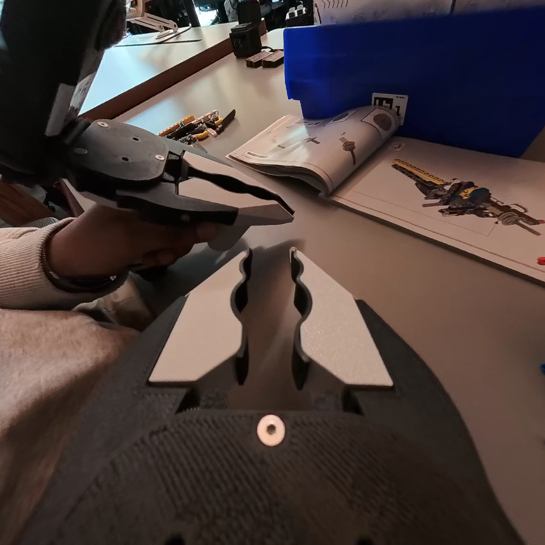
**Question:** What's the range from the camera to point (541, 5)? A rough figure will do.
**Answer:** About 15cm.

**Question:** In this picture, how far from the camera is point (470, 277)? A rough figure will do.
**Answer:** Roughly 16cm.

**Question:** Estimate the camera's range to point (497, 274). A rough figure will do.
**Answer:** 16cm, roughly.

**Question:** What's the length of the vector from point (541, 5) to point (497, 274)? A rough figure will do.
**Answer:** My estimate is 17cm.

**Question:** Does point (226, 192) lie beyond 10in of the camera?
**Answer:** no

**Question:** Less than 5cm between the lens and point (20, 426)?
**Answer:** no

